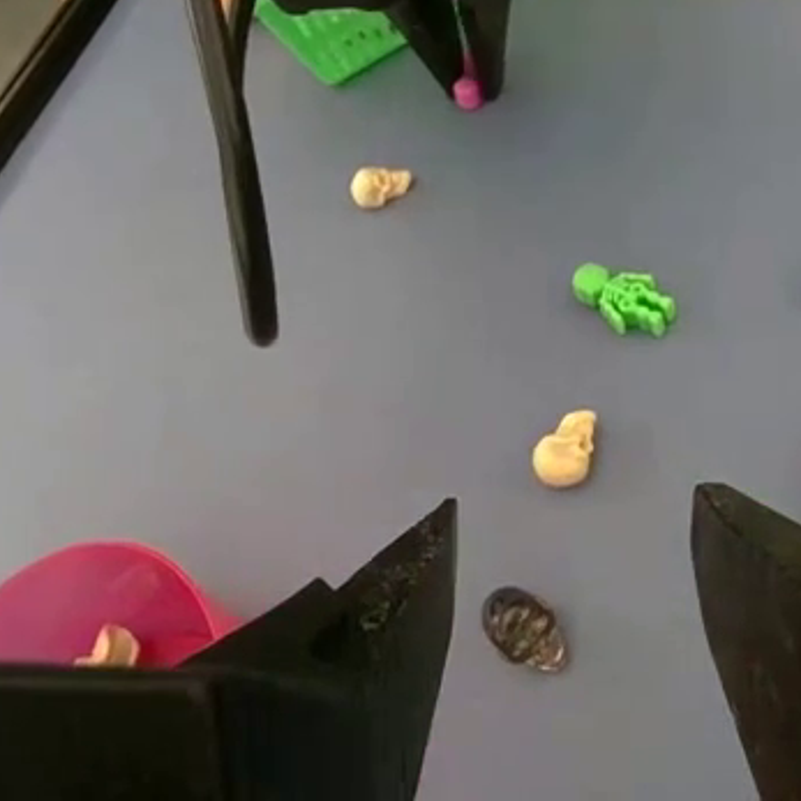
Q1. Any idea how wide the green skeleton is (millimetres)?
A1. About 19 mm, judging by the image.

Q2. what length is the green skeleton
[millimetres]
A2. close to 33 mm

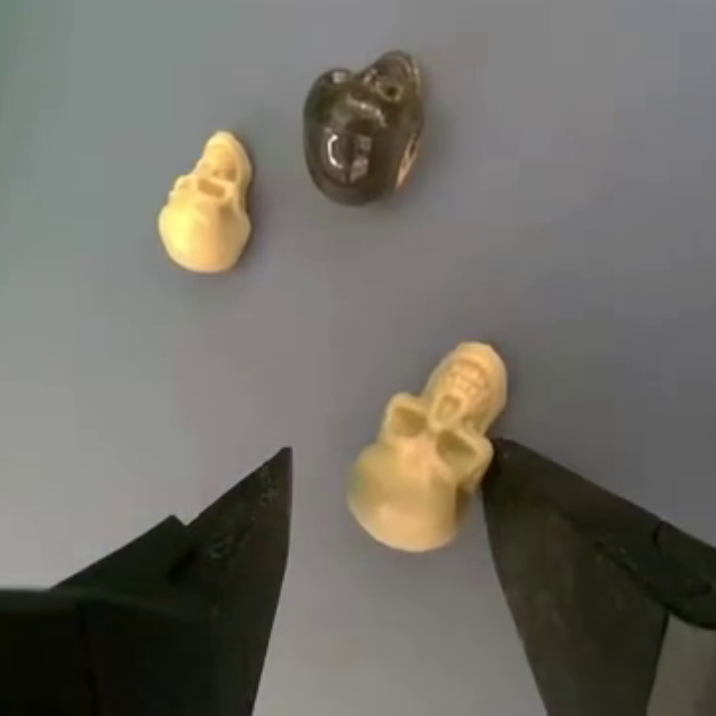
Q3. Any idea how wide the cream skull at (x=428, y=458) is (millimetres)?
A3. About 16 mm, judging by the image.

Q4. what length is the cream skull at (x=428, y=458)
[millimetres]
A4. close to 33 mm

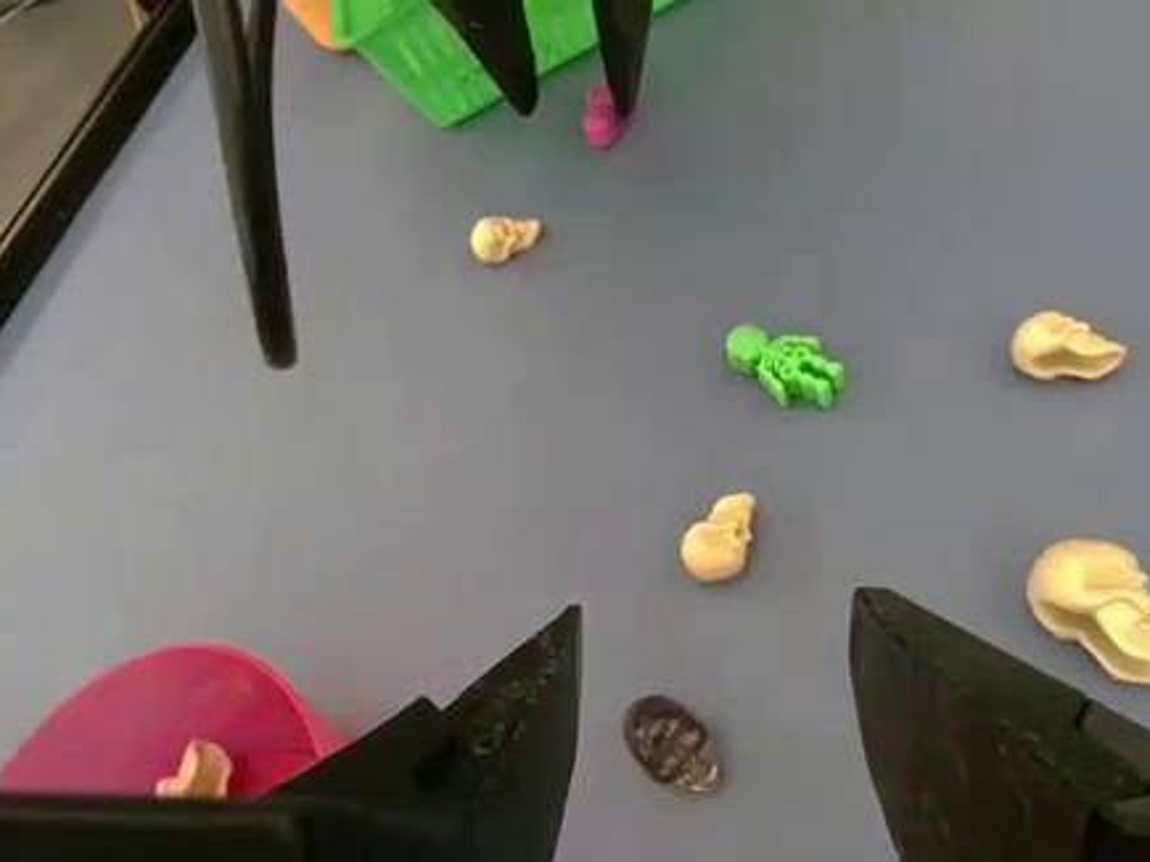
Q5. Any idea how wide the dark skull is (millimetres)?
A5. About 16 mm, judging by the image.

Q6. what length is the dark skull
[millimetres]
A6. close to 26 mm

